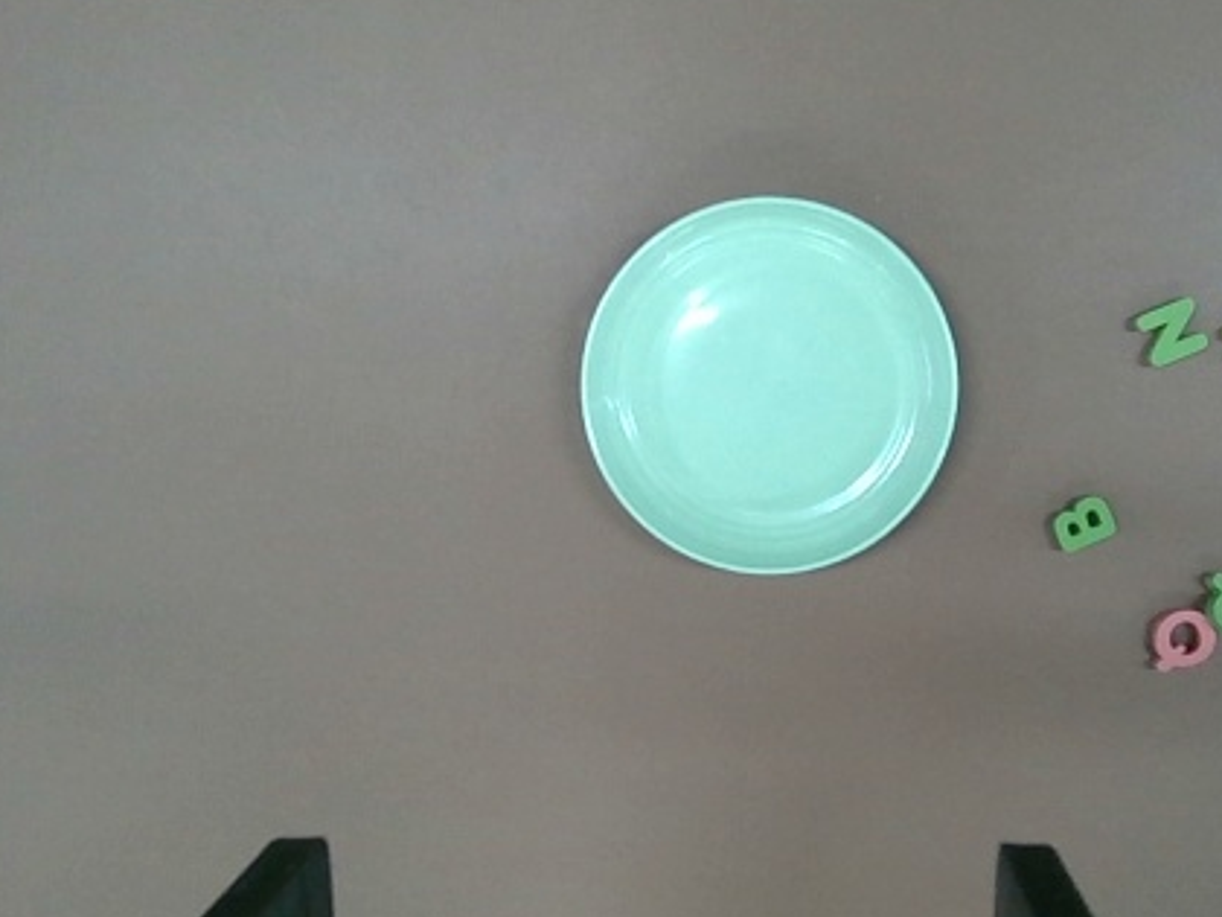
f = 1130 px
Judging by the image, how wide do you think the green plate is, in inches? No need to be exact. Leave out the unit. 8
